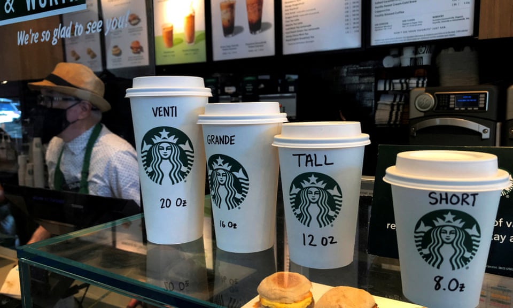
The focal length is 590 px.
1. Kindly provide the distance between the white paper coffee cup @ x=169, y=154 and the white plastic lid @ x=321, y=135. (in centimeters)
About 15.9 centimeters apart.
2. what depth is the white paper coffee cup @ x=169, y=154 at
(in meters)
Roughly 0.607 meters.
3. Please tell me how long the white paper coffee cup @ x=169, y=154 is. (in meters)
Probably 0.172 meters.
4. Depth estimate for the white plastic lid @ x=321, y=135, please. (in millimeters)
558 millimeters or so.
